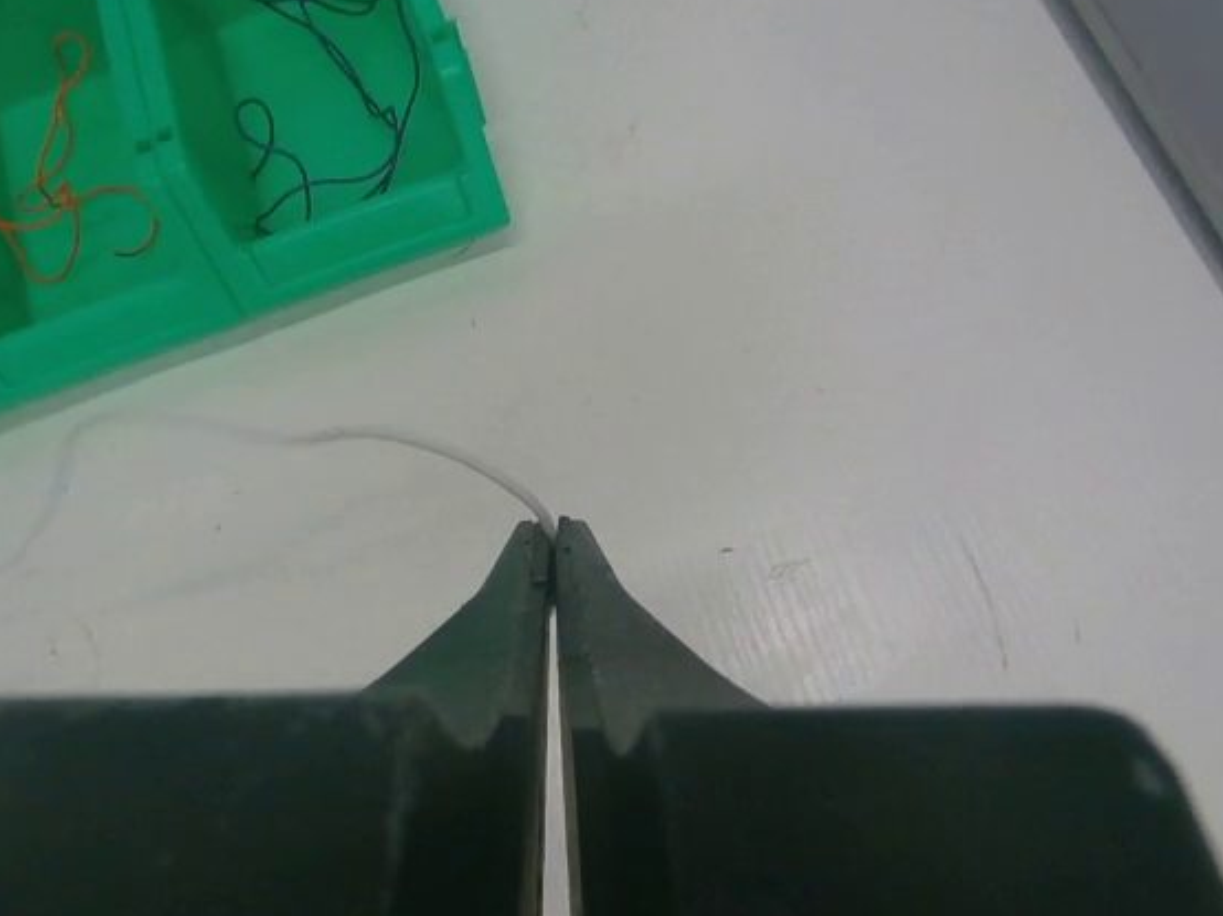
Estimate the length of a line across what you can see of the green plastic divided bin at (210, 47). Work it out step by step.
True size: about 12.2 cm
Edges: (144, 118), (443, 18)
Apparent size = sqrt((443 - 144)^2 + (118 - 18)^2) = 315 px
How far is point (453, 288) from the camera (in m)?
0.384
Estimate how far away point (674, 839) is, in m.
0.031
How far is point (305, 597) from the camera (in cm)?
35.4
